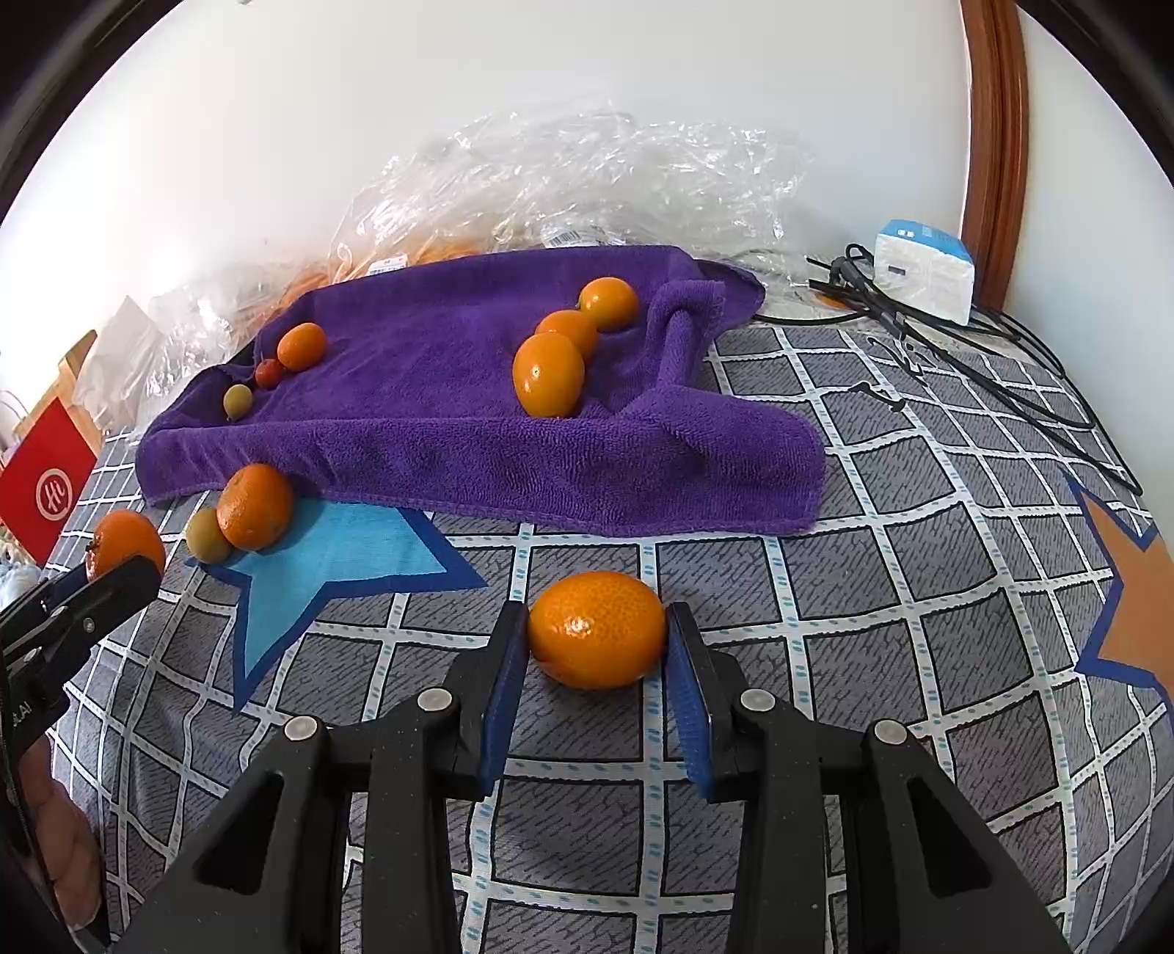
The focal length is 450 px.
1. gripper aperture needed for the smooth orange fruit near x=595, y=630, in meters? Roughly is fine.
About 0.03 m
